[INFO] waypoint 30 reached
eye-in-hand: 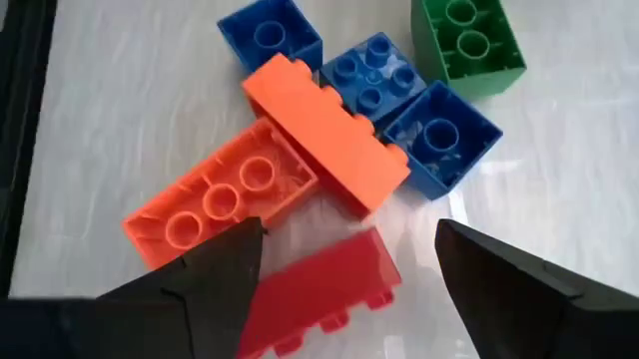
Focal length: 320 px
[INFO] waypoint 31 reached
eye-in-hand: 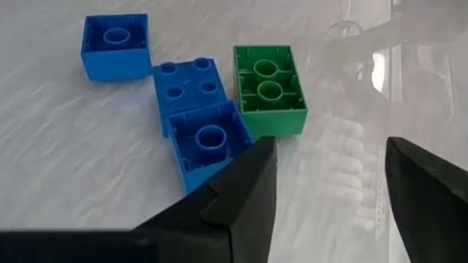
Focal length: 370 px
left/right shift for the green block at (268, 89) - left by 2 centimeters
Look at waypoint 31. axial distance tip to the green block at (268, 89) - 8 centimeters
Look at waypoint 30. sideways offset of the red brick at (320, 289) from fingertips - left by 1 centimeter
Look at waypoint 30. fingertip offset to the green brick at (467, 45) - right by 5 centimeters, then up by 6 centimeters, then forward by 4 centimeters
